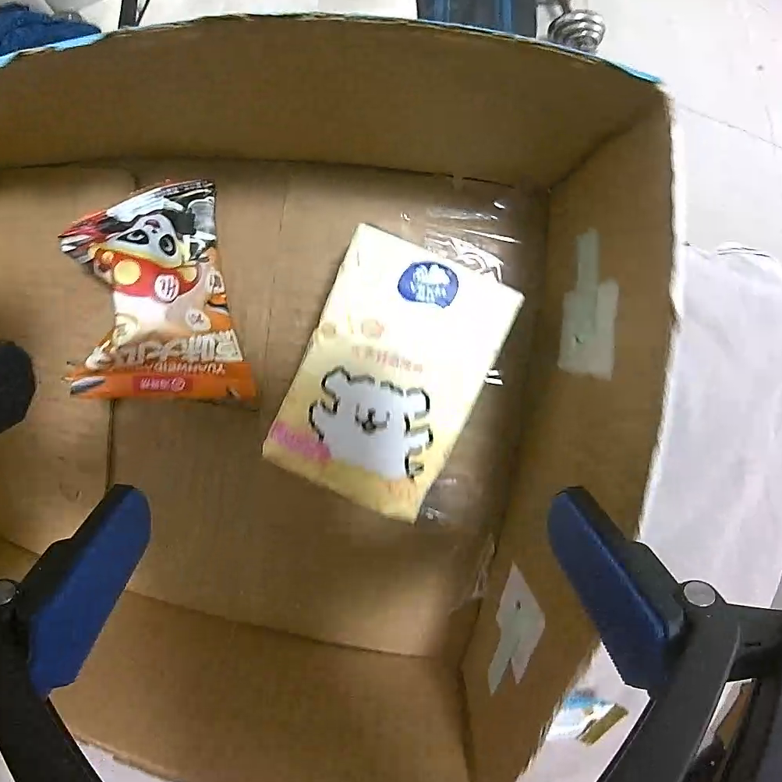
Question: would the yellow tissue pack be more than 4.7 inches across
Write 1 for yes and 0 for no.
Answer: 0

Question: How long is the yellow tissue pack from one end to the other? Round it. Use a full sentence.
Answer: The actual length of the yellow tissue pack is close to 4 inches.

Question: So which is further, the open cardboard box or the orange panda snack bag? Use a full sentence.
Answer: Between the orange panda snack bag and the open cardboard box, the one that lies farther from the camera is the orange panda snack bag.

